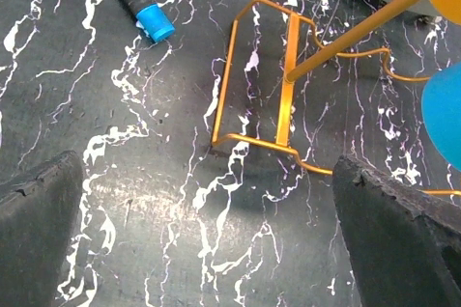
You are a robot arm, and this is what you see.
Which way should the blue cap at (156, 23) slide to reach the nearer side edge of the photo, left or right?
Left.
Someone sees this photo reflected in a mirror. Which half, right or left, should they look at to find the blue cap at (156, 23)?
Right.
